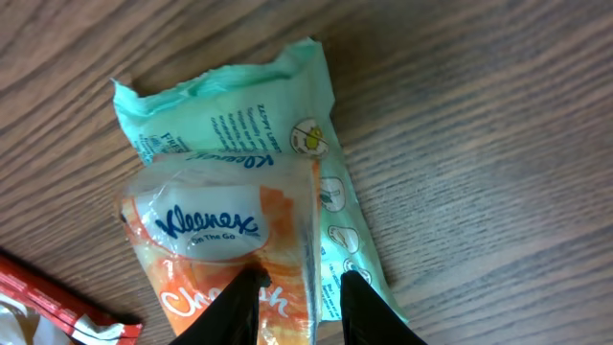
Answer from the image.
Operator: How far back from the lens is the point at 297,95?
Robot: about 85 millimeters
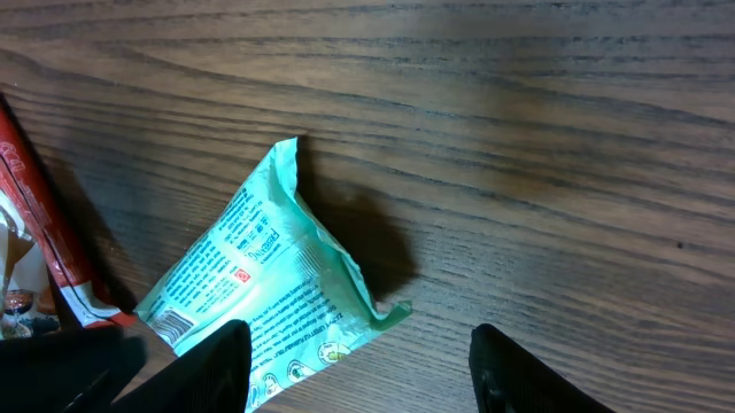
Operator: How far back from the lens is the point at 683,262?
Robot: about 113 millimeters
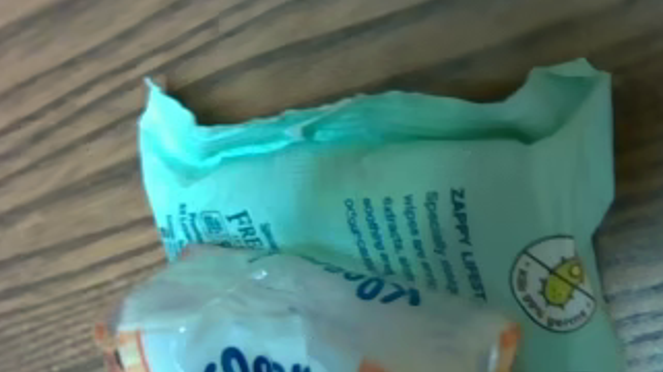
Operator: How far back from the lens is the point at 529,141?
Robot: about 92 millimeters
